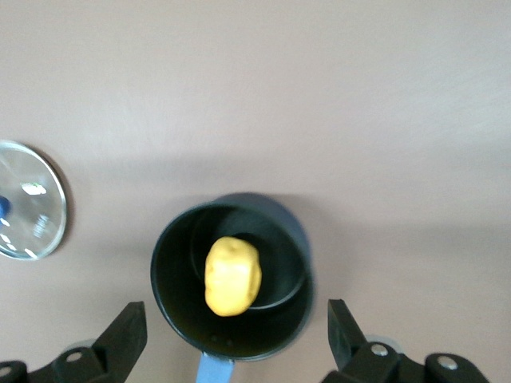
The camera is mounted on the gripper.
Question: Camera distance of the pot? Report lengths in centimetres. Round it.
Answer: around 36cm

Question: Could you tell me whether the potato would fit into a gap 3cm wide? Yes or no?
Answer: no

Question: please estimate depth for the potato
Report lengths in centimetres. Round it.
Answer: around 32cm

